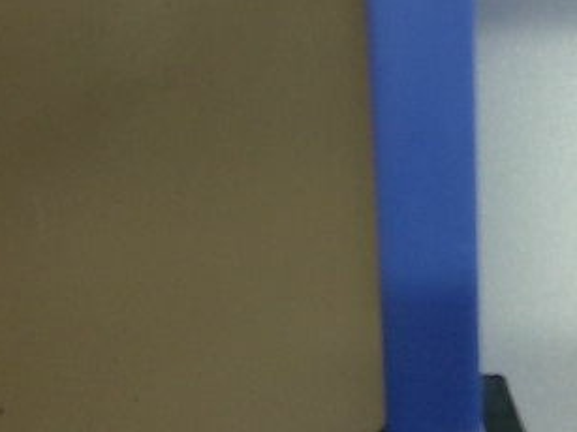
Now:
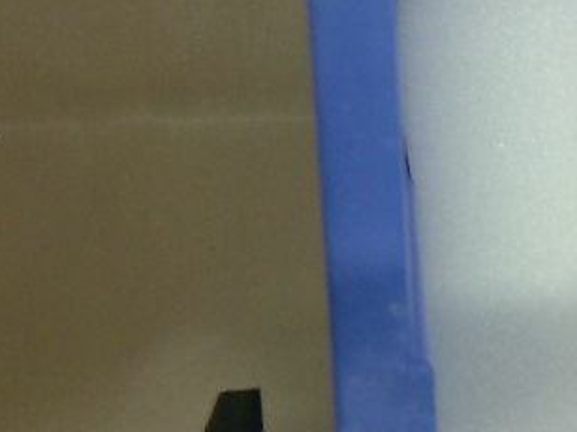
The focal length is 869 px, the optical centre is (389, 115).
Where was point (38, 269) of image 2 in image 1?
[14, 26]
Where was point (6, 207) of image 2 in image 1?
out of view
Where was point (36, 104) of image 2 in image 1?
out of view
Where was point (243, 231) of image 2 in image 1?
out of view
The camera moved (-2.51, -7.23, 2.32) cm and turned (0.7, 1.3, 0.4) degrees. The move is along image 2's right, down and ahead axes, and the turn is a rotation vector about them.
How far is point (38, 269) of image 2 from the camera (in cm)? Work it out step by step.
Same point in image 1: (14, 26)
Lens distortion: small
Corrected for the turn = (14, 26) rotated by (-0.7, -1.3, -0.4) degrees = (-10, 39)
Disparity in y = 39 - 269 = -230 px
Pixels from centre = 39 - 115 = -76 px
Depth = (focal length × move down - pixels from centre × move ahead) / disparity = (869 × (-7.23) - (-76) × 2.32) / (-230) = (-6282.87 - (-176.32)) / (-230) = -6106.55 / (-230) = 26.6 cm
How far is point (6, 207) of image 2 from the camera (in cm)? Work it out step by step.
Same point in image 1: out of view, so can't triangulate
Depth ≈ 26.2 cm
